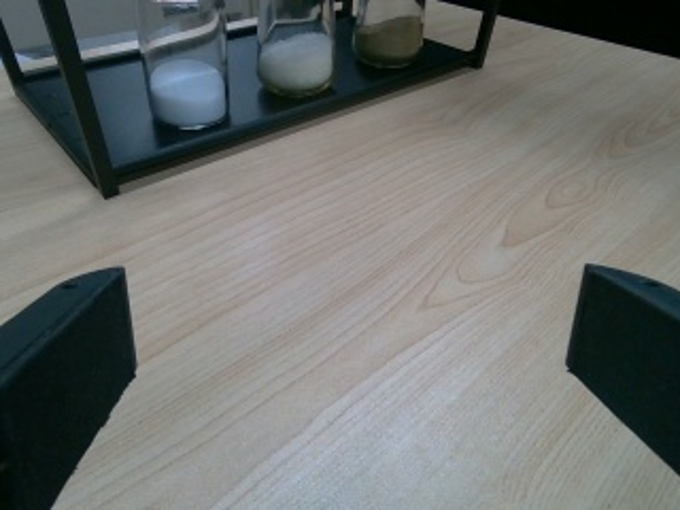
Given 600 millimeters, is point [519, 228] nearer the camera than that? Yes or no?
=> yes
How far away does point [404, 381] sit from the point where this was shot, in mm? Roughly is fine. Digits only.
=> 195
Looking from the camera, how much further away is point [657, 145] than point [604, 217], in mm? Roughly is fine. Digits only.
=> 85
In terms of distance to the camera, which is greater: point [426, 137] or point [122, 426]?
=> point [426, 137]
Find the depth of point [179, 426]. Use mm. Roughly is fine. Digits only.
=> 170
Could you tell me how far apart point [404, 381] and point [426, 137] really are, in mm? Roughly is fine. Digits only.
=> 233
